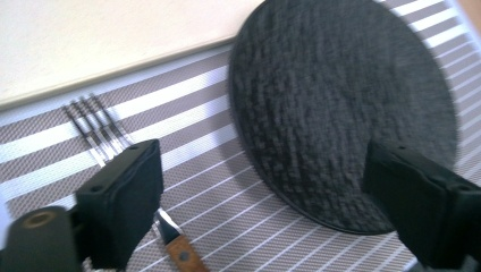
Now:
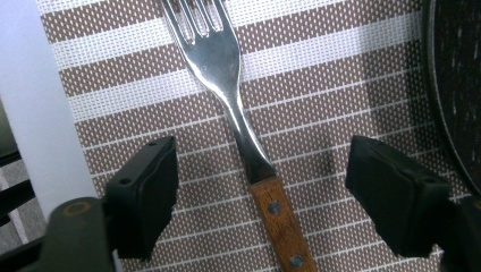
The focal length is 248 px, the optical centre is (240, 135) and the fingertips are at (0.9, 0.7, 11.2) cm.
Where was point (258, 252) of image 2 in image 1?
out of view
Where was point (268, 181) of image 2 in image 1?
[177, 238]
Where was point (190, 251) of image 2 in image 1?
out of view
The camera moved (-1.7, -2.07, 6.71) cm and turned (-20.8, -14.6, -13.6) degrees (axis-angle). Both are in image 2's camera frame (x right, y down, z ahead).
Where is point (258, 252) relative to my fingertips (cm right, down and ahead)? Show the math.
In image 1: out of view, so can't triangulate
Depth ~ 11.9 cm
Right of the camera = (x - centre x) * depth / focal length = (258 - 240) * 11.9 / 248 = 0.9 cm
Down from the camera = (y - centre y) * depth / focal length = (252 - 135) * 11.9 / 248 = 5.6 cm
Offset = (right, down, depth) - fingertips = (0.9, 5.6, 11.9) - (0.9, 0.7, 11.2) = (0.0, 4.9, 0.7) cm
Between the fingers? no
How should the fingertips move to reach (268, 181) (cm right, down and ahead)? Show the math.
In image 1: (177, 238)
Lens distortion: small
Corrected for the turn = (177, 238) rotated by (20.8, 14.6, 13.6) degrees = (234, 133)
Shift in y = 133 - 181 = -48 px
Pixels from centre = 133 - 135 = -2 px
Depth = (focal length * move down - pixels from centre * move ahead) / shift = (248 * (-2.07) - (-2) * 6.71) / (-48) = (-513.36 - (-13.42)) / (-48) = -499.94 / (-48) = 10.4 cm
Right of the camera = (x - centre x) * depth / focal length = (268 - 240) * 10.4 / 248 = 1.2 cm
Down from the camera = (y - centre y) * depth / focal length = (181 - 135) * 10.4 / 248 = 1.9 cm
Offset = (right, down, depth) - fingertips = (1.2, 1.9, 10.4) - (0.9, 0.7, 11.2) = (0.3, 1.2, -0.8) cm
Between the fingers? yes
